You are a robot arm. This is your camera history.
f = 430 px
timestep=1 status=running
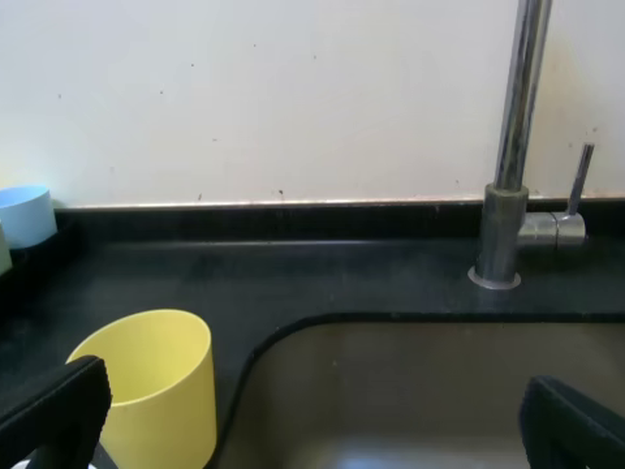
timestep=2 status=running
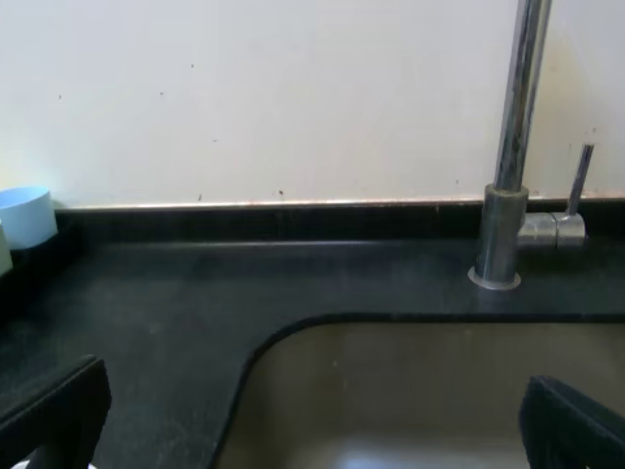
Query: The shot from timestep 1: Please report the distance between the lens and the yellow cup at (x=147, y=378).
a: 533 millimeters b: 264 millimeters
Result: b
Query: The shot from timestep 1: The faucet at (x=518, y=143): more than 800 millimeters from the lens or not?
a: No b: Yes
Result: a
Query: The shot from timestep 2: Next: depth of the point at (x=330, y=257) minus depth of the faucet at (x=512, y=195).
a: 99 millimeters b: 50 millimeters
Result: a
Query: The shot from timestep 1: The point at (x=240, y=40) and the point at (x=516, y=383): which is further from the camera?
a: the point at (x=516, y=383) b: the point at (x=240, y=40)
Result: b
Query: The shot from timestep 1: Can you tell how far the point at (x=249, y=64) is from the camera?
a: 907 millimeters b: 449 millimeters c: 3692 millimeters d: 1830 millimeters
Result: b
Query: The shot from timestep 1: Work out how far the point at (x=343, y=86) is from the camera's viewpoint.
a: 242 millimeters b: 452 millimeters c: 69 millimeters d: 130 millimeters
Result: b
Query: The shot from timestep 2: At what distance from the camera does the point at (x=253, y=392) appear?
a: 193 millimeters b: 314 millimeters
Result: b
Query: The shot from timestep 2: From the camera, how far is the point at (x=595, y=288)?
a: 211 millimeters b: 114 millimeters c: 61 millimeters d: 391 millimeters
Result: d
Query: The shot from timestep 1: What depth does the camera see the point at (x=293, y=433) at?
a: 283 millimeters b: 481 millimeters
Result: a
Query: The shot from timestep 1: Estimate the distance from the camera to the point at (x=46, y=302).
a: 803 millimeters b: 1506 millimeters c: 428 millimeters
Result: c
